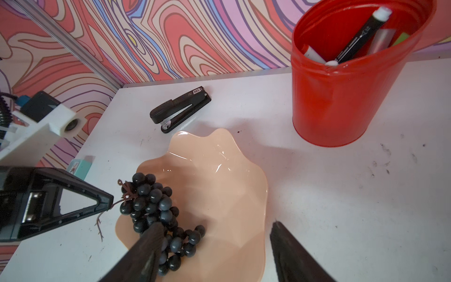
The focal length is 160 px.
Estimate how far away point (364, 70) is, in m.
0.135
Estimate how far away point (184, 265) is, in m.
0.237
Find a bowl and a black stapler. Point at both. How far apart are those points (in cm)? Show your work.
Bowl: at (218, 184), depth ≈ 28.6 cm
Black stapler: at (174, 111), depth ≈ 38.7 cm
Gap in the image plane ≈ 17.7 cm
Depth gap = 38.7 − 28.6 = 10.1 cm
Straight-line distance = √(gap in the image plane² + depth gap²) = √(17.7² + 10.1²) = 20.4 cm
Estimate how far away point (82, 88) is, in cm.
61.7
